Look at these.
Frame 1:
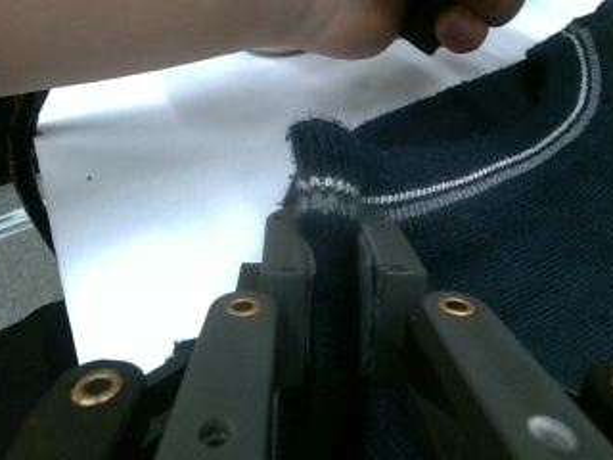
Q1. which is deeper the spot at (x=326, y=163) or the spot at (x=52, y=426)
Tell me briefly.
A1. I think the spot at (x=326, y=163).

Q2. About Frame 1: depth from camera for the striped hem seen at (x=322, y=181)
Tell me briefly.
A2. About 0.105 meters from the camera.

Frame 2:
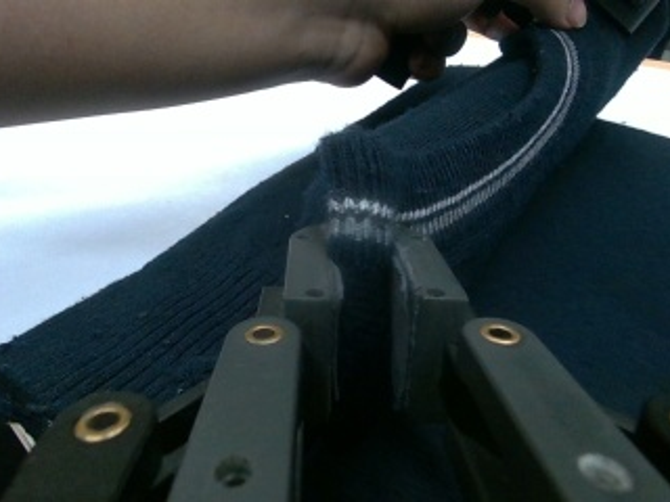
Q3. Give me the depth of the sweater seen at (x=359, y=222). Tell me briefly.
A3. 0.100 meters or so.

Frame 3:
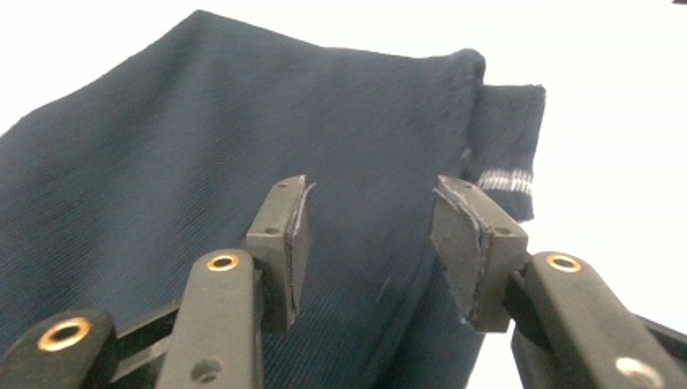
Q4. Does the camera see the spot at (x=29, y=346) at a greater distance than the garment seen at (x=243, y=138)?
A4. No

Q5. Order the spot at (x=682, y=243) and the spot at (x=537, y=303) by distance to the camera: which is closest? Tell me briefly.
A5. I'd say the spot at (x=537, y=303).

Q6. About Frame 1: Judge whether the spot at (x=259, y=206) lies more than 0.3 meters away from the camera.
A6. No

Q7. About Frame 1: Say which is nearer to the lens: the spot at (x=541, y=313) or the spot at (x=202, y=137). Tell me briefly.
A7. The spot at (x=541, y=313) is nearer.

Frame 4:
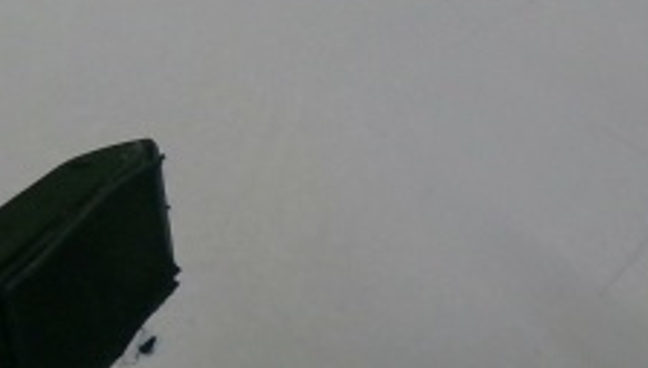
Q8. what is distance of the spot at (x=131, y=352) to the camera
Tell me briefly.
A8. Roughly 0.175 meters.

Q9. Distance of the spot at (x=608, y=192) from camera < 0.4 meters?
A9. Yes

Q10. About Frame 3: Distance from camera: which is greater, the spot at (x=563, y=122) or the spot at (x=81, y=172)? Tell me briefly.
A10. The spot at (x=563, y=122) is further away.

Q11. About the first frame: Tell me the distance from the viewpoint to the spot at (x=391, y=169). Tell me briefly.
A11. Close to 0.134 meters.

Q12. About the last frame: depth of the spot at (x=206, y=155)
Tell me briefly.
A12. Approximately 0.229 meters.

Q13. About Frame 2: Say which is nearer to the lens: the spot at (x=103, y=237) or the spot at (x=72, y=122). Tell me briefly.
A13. The spot at (x=103, y=237).

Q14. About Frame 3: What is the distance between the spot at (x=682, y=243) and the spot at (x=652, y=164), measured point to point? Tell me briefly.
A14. Around 0.055 meters, point to point.

